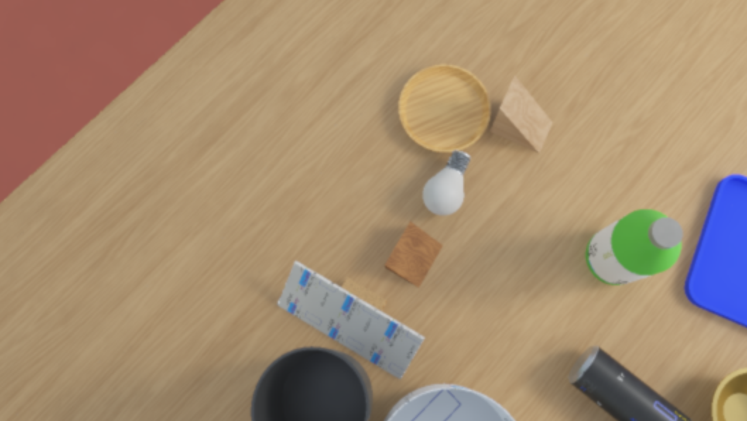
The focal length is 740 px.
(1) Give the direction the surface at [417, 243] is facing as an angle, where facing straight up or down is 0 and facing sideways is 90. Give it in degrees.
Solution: 36
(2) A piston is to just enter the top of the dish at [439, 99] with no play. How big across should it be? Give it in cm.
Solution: 11
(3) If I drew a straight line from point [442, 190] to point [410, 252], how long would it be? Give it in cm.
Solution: 8
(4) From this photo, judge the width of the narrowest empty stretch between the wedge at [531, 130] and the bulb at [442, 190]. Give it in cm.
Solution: 5
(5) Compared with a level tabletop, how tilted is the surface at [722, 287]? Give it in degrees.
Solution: 0
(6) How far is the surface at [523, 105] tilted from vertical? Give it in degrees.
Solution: 36
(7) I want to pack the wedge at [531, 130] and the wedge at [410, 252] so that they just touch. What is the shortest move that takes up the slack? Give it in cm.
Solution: 16
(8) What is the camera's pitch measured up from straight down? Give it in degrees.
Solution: 11
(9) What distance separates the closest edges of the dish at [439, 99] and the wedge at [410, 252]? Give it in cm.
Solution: 10
